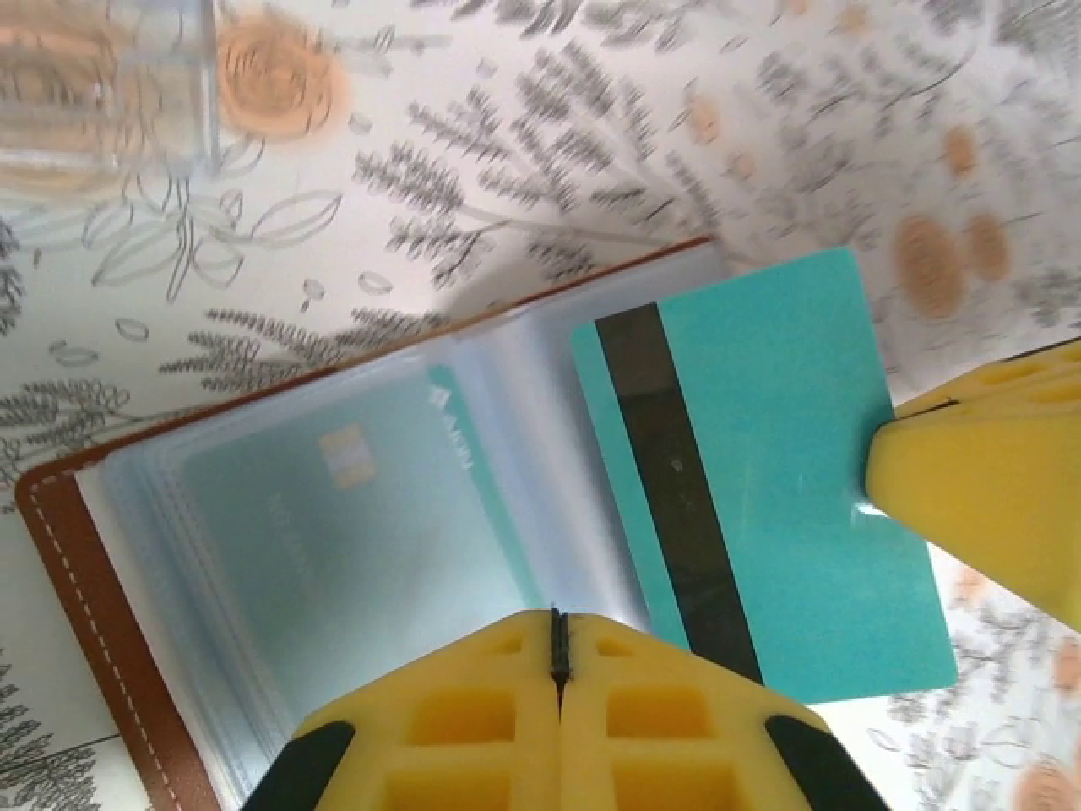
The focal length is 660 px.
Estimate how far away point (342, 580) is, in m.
0.125
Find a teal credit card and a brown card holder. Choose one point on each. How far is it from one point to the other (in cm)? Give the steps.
Teal credit card: pixel (737, 396), depth: about 12.5 cm
Brown card holder: pixel (174, 776), depth: about 11.5 cm
Difference across the image: about 12.2 cm
Depth difference = 12.5 - 11.5 = 1.0 cm
Distance = sqrt(difference across the image^2 + depth difference^2) = sqrt(12.2^2 + 1.0^2) = 12.2 cm
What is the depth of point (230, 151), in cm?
13.5
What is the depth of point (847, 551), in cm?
12.4
